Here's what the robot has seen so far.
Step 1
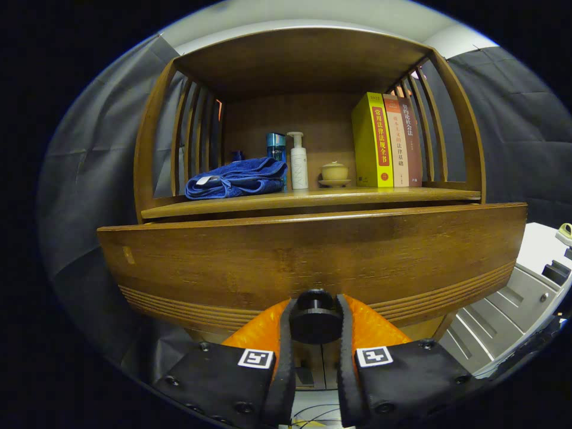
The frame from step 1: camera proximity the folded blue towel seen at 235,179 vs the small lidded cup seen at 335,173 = the folded blue towel
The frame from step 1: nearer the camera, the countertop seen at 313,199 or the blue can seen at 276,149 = the countertop
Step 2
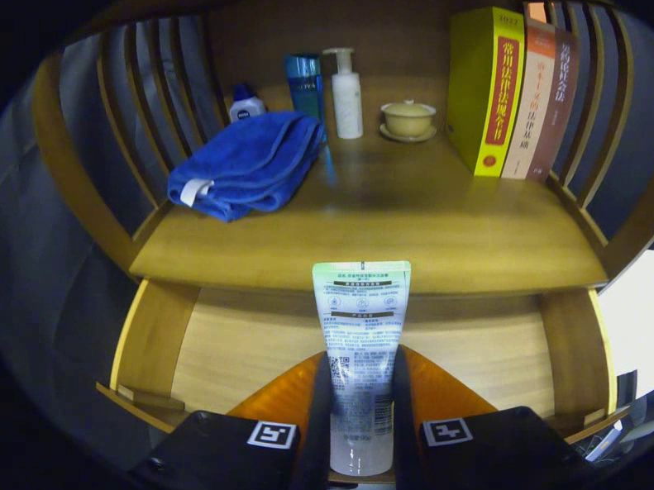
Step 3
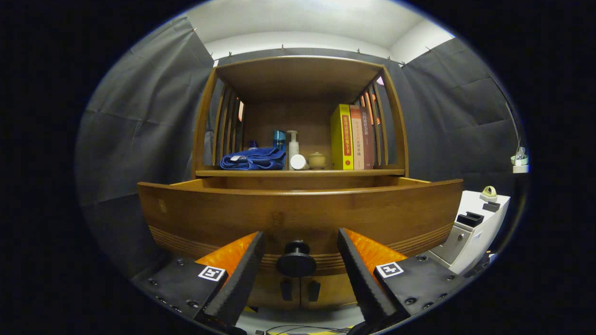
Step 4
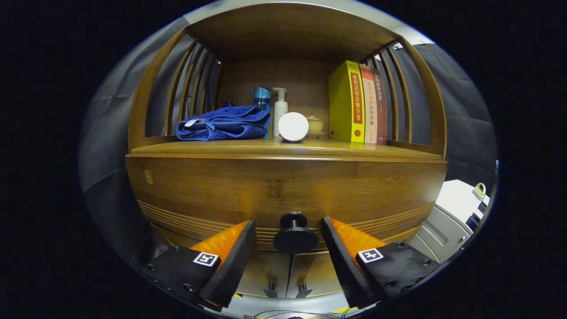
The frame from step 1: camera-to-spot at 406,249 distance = 0.132 m
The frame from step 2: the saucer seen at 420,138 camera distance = 0.370 m
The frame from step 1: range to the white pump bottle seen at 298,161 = 0.522 m
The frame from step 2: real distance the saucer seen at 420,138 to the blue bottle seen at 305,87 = 0.198 m
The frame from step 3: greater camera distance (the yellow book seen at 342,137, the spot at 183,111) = the spot at 183,111
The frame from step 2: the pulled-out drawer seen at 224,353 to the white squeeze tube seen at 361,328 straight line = 0.292 m
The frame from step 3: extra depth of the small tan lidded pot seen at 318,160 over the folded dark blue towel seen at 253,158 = 0.183 m
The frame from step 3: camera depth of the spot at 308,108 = 0.697 m
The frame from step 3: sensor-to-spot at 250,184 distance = 0.457 m
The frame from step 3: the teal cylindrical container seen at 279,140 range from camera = 0.637 m
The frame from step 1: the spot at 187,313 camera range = 0.159 m
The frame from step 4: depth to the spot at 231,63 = 0.485 m
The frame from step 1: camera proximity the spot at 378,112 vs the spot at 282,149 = the spot at 378,112
